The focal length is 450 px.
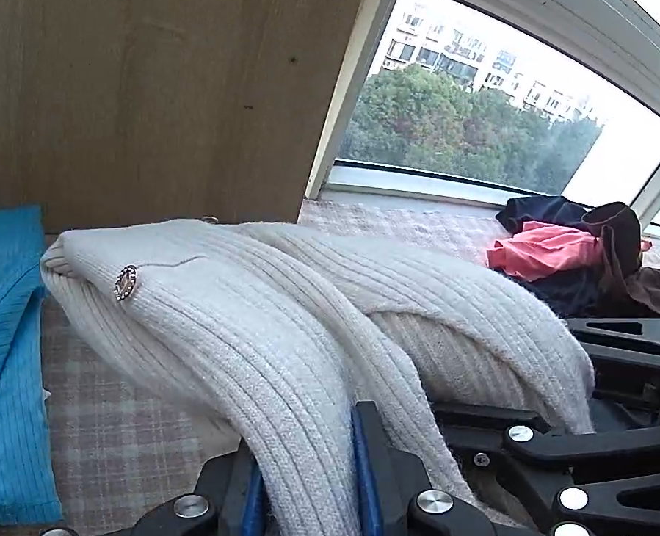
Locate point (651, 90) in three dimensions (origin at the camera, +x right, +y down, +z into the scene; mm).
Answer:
(499, -284, 532)

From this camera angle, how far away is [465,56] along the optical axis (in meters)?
0.527

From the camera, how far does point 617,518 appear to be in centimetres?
7.4

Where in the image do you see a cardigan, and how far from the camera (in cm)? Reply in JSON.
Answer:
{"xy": [248, 330], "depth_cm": 10.5}

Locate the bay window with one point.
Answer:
(578, 22)

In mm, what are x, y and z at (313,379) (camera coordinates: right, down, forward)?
(-4, 26, 103)

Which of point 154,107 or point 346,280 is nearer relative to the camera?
point 346,280

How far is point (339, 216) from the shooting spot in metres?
0.564

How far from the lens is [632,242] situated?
0.584 m

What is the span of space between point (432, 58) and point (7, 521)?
0.621 meters

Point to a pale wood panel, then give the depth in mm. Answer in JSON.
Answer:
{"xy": [101, 22], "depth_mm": 316}

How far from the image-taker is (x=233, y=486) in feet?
0.267

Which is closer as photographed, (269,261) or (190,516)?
(190,516)

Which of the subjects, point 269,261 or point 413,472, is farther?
point 269,261

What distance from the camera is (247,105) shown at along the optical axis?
1.390ft

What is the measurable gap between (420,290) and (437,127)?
538 millimetres

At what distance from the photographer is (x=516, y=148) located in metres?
0.661

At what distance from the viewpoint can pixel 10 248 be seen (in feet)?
0.850

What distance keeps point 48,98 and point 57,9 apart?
8.8 cm

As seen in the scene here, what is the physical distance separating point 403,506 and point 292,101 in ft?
1.383
